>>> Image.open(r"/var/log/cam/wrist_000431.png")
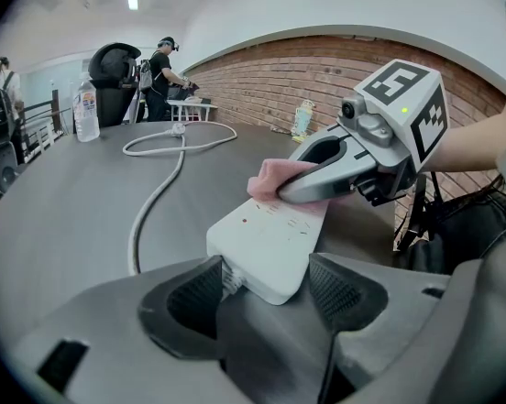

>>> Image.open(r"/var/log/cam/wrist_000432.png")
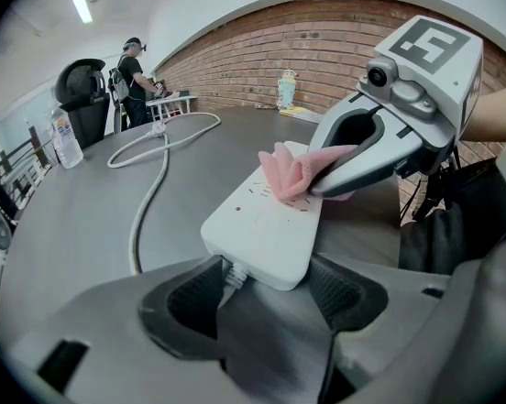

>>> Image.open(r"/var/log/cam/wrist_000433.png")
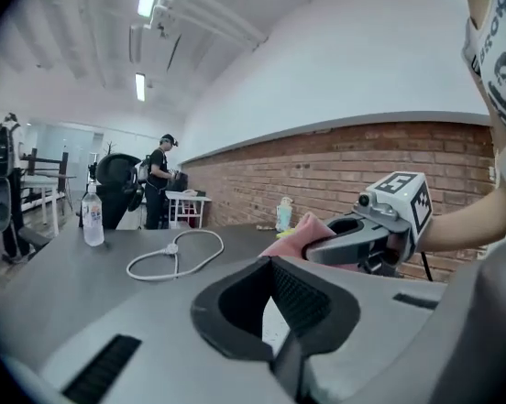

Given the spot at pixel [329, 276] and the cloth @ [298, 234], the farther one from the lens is the cloth @ [298, 234].
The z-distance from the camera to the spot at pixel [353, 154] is 0.63m.
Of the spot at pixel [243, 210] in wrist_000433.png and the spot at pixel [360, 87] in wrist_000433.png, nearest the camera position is the spot at pixel [360, 87] in wrist_000433.png.
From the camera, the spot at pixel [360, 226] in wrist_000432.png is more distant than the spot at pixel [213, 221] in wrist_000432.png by 0.03m.
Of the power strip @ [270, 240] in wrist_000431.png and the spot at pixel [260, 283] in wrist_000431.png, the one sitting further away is the power strip @ [270, 240] in wrist_000431.png.
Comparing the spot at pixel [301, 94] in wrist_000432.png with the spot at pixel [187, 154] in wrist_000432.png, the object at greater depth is the spot at pixel [301, 94] in wrist_000432.png.
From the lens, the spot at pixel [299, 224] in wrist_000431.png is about 0.14m away.
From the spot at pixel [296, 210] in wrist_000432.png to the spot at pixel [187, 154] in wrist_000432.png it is 0.24m.
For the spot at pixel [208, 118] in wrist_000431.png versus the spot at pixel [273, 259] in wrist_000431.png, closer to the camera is the spot at pixel [273, 259] in wrist_000431.png.
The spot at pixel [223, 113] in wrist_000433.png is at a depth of 1.70m.
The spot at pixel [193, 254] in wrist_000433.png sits 0.49m from the camera.
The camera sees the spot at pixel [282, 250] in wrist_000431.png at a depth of 0.11m.
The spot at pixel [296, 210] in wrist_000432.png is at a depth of 0.12m.
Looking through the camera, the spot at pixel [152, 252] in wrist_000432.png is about 0.12m away.
